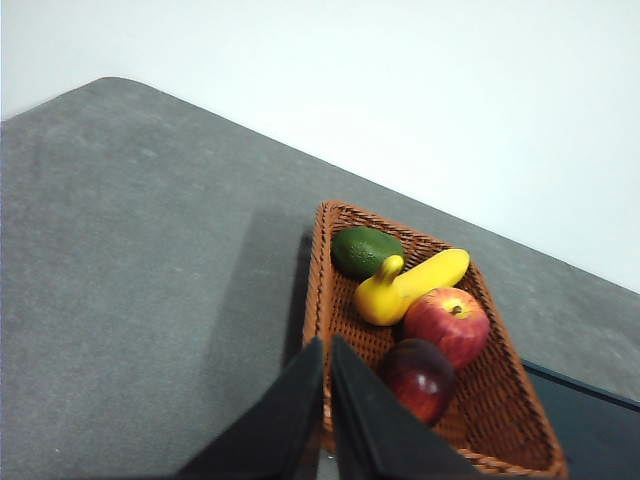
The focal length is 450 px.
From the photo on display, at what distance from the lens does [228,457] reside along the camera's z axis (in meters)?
0.071

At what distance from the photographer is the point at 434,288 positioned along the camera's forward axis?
0.414m

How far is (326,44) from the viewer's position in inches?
25.91

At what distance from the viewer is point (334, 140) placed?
739 mm

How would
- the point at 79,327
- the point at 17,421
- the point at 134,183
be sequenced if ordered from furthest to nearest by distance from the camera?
the point at 134,183
the point at 79,327
the point at 17,421

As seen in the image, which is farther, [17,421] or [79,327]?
[79,327]

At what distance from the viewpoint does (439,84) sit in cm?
69.1

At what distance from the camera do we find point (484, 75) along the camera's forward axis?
68.3 cm

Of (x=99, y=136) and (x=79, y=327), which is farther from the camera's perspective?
(x=99, y=136)

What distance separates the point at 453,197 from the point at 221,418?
610 mm

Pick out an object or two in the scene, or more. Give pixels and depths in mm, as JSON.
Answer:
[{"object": "red apple", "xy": [446, 325], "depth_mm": 377}, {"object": "dark maroon plum", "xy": [419, 378], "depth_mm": 315}, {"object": "wicker basket", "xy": [316, 299], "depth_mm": 341}]

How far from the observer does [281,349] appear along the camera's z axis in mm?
372

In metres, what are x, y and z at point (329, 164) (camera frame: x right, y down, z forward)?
(0.003, -0.127, 0.756)

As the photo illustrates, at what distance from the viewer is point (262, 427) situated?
79mm

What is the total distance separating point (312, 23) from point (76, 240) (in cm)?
44.7

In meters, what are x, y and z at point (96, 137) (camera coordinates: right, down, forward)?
(-0.263, -0.117, 0.519)

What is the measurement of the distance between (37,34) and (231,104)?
0.925 feet

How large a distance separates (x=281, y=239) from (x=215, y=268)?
0.345 ft
